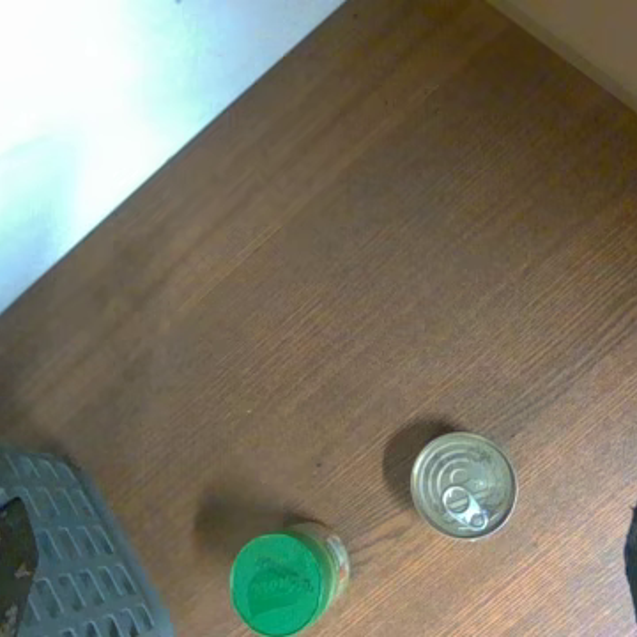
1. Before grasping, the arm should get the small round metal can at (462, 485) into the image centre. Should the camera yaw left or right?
right
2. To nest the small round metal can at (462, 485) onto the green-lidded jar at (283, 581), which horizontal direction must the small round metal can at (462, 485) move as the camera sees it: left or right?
left
